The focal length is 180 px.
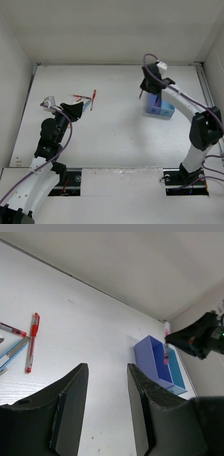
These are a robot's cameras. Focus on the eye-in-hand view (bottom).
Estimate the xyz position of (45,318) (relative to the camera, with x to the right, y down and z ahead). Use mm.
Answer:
(-160, -61, 441)

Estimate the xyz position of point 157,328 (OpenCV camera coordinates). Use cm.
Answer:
(21.3, -7.1, 86.1)

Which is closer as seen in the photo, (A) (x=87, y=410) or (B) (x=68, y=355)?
(A) (x=87, y=410)

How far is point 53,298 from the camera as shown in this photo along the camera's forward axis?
49.5cm

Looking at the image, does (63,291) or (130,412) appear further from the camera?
(63,291)

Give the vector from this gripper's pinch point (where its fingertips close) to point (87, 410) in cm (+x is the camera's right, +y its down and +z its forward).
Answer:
(-4.8, 12.2, 23.8)

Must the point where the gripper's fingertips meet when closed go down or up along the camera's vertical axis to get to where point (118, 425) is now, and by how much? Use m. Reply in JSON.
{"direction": "down", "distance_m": 0.172}

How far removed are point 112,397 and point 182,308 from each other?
2.180ft

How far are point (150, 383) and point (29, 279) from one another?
18.97 inches

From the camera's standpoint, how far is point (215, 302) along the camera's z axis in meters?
0.84

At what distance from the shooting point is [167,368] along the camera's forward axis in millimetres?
580

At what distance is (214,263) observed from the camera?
706mm

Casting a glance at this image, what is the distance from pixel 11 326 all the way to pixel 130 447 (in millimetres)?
369

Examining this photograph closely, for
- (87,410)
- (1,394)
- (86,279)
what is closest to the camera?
(1,394)

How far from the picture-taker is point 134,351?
24.78 inches

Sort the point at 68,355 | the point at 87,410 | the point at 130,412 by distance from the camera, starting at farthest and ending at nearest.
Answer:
the point at 130,412 > the point at 68,355 > the point at 87,410

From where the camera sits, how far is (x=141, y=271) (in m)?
0.68

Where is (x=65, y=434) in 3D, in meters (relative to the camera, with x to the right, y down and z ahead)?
(-0.021, 0.041, 0.082)

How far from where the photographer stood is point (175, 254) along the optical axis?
0.64 meters

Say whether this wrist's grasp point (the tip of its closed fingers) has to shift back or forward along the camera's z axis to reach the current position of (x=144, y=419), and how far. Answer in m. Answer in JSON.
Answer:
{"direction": "back", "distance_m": 0.083}

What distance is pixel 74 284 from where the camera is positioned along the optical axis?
59.5 cm

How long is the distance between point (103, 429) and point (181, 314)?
0.78 meters

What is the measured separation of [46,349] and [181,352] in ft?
2.39

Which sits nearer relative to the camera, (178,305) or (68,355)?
(68,355)

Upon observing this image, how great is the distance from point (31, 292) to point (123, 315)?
351mm

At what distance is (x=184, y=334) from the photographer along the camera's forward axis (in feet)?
1.45

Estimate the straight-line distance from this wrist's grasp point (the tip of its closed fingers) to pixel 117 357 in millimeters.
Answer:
402
